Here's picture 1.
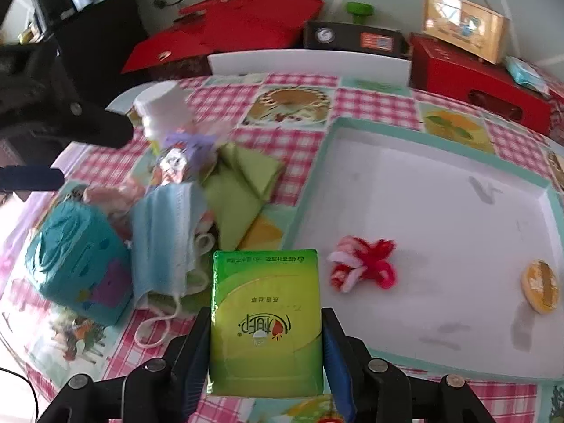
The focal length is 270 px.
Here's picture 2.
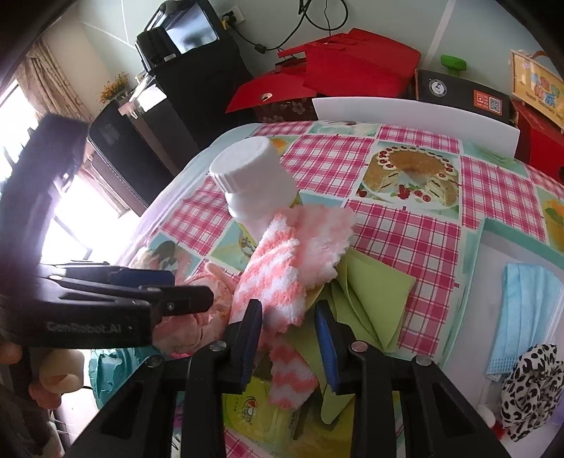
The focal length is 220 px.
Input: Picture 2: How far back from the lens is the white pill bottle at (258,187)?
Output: 139 mm
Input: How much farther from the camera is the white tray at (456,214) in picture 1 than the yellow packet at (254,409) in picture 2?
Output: 97 mm
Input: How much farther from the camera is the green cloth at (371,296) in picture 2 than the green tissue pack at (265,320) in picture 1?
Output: 25 mm
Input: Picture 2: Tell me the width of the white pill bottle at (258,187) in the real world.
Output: 49 mm
